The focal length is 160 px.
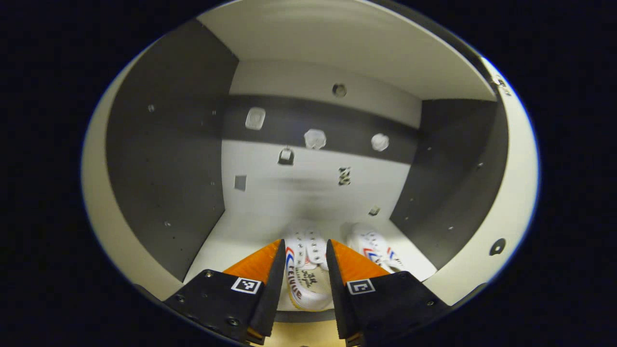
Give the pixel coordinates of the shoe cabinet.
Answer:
(159, 159)

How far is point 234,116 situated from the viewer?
0.960ft

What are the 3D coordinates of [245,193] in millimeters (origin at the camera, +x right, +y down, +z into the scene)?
(-167, 52, 378)

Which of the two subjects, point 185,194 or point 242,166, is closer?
point 185,194

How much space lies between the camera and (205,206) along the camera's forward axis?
0.821ft

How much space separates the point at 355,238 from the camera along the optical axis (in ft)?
0.975

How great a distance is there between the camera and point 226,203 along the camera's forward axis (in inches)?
15.04

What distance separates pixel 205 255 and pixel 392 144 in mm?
515

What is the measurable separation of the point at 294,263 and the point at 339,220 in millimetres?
250

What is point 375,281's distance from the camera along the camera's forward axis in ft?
0.212

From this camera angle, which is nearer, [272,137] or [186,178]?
[186,178]

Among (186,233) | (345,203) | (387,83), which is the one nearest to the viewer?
(186,233)

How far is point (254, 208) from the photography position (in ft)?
1.314

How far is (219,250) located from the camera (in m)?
0.248

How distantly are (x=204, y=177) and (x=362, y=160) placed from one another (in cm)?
34.7

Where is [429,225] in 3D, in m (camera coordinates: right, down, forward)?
(0.301, 0.139, 0.277)

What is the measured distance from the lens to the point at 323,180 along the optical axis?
37.4 centimetres

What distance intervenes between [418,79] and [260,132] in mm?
373
